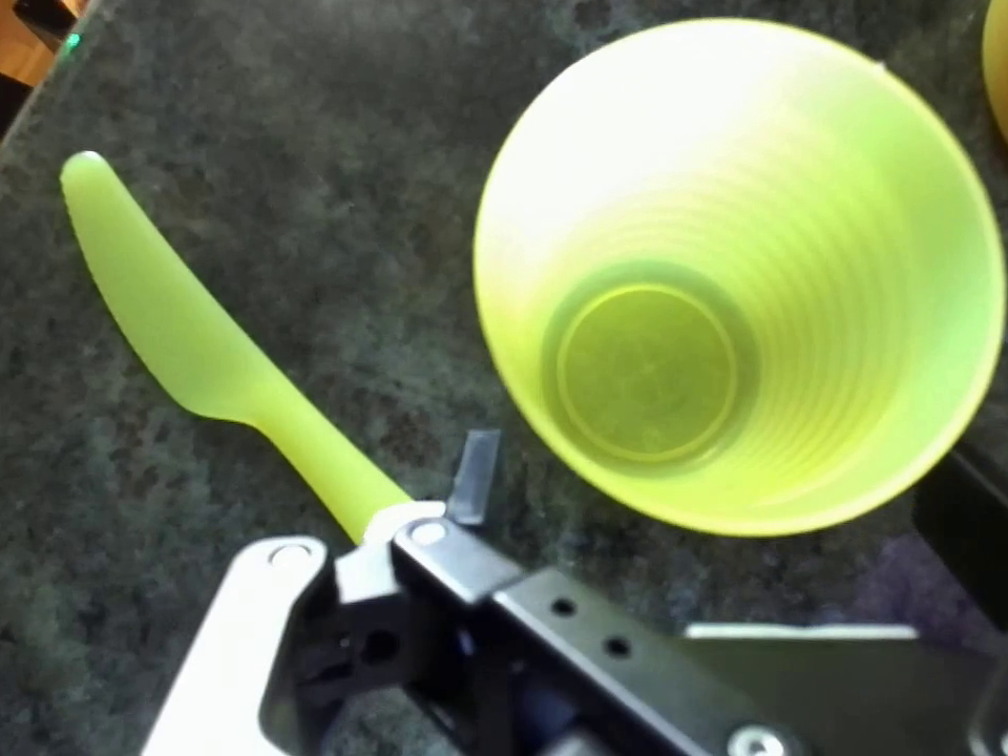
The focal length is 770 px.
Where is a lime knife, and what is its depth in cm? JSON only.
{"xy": [214, 371], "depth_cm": 18.3}
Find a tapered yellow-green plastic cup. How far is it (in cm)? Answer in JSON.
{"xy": [741, 274], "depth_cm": 16.1}
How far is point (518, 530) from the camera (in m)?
0.183
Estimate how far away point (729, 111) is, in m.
0.123
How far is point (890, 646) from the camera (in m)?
0.094
